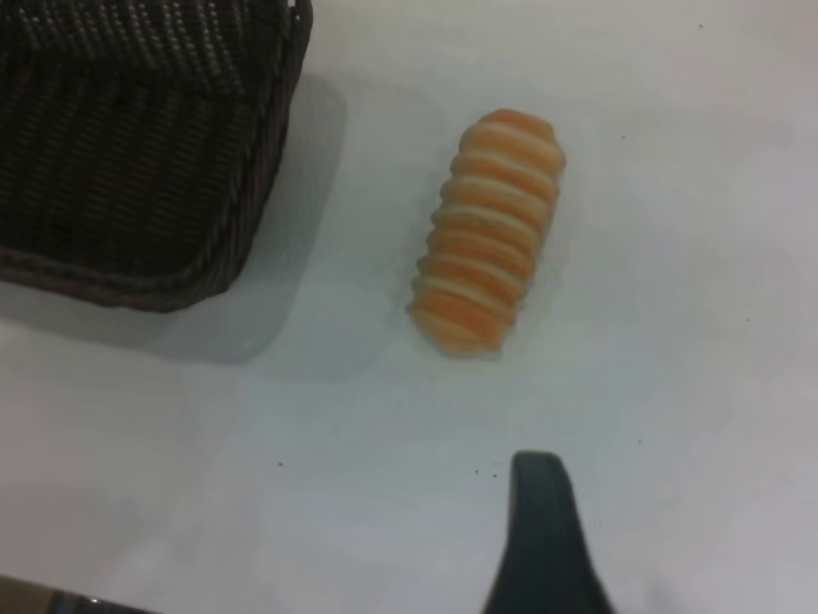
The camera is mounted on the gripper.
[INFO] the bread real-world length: 14.5 centimetres
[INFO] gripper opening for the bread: 6.4 centimetres
